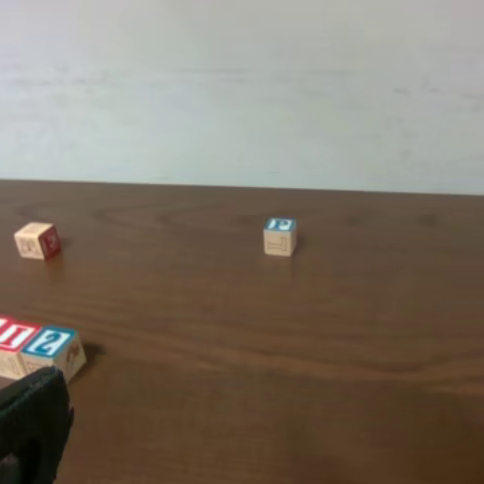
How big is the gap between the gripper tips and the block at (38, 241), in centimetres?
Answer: 45.0 centimetres
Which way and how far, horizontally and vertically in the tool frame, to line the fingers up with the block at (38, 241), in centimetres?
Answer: left by 25.5 centimetres and down by 12.3 centimetres
